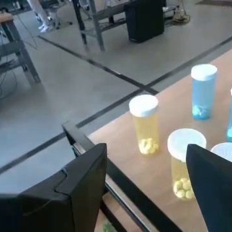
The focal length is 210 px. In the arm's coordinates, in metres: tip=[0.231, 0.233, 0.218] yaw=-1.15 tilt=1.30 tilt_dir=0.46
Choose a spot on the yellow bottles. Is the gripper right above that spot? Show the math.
Yellow bottles: at (144, 124)
Spot straight below the gripper: (158, 212)
Error right in the picture ~ -0.004 m
Error up in the picture ~ 0.081 m
Picture right, in the arm's axes = (cos(yaw), sin(yaw)) = (cos(-1.15), sin(-1.15)) = (0.408, -0.913)
Picture up, in the arm's axes = (-sin(yaw), cos(yaw)) = (0.913, 0.408)
Move = error right * picture right + error up * picture up = -0.004 * (0.408, -0.913) + 0.081 * (0.913, 0.408) = (0.072, 0.037) m
Target = tip + move = (0.231, 0.233) + (0.072, 0.037) = (0.303, 0.270) m
Length of the move = sqrt(0.072**2 + 0.037**2) = 0.081 m
Lined up (within 0.02 m)? 0.081 >= 0.02, so no
